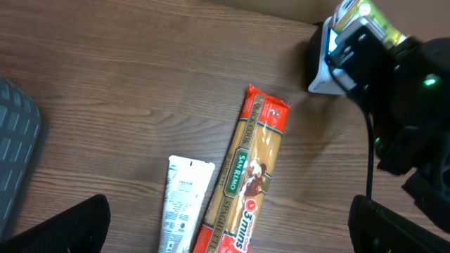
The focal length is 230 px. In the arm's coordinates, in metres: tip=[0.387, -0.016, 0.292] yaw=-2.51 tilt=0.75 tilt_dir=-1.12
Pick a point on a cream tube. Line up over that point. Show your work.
Cream tube: at (190, 172)
Where the gripper would land: (196, 196)
Offset right in the picture ~ -0.011 m
Offset up in the picture ~ 0.037 m
Picture right, in the arm's axes = (cos(yaw), sin(yaw)) = (cos(-2.51), sin(-2.51)) = (-0.807, -0.590)
Picture up, in the arm's axes = (-sin(yaw), cos(yaw)) = (0.590, -0.807)
Move = offset right * picture right + offset up * picture up = -0.011 * (-0.807, -0.590) + 0.037 * (0.590, -0.807) = (0.031, -0.023) m
Target = tip + move = (0.387, -0.016) + (0.031, -0.023) = (0.418, -0.039) m
Distance to move = sqrt(0.031**2 + (-0.023)**2) = 0.039 m
Lined up before the move (within 0.02 m)? 0.039 >= 0.02, so no
